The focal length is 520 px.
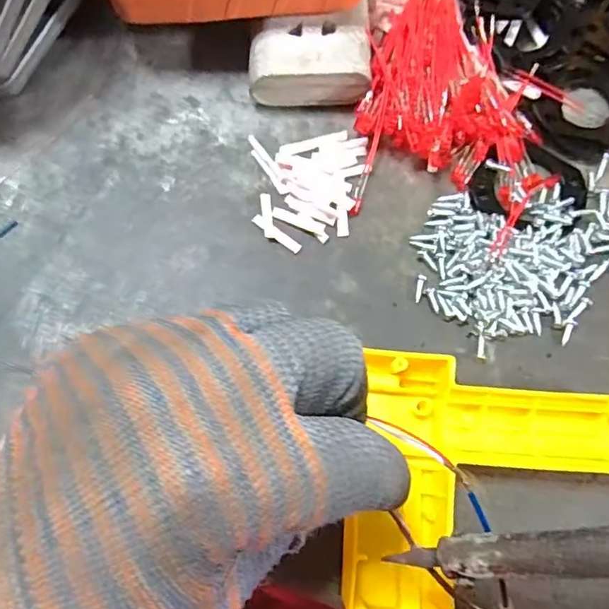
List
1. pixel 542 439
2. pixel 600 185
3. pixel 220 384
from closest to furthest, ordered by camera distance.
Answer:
pixel 220 384
pixel 542 439
pixel 600 185

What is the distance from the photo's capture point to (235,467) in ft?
0.323

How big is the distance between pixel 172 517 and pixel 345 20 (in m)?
0.269

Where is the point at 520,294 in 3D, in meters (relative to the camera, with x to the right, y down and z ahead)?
(0.104, -0.004, 0.276)

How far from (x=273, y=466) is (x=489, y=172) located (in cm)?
24.1

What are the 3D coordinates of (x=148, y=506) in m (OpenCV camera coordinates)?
(-0.030, 0.038, 0.093)

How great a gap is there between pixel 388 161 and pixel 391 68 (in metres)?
0.045

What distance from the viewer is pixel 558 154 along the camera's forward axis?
0.997ft

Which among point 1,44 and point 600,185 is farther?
point 600,185

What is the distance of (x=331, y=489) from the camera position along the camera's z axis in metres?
0.111

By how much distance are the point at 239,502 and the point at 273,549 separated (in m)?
0.045

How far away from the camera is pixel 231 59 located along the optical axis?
30.3cm

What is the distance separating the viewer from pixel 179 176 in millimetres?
282

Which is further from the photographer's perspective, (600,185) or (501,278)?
(600,185)

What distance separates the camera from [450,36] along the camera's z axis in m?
0.291

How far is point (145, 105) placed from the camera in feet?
0.955

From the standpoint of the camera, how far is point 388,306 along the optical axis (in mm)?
276

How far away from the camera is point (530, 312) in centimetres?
27.8

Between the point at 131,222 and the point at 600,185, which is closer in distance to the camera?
the point at 131,222

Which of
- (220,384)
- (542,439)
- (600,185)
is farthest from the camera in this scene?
(600,185)

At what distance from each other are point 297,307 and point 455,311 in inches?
3.10

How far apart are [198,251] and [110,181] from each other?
0.063 metres

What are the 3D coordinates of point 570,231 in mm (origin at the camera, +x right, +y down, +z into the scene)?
(133, -36, 289)
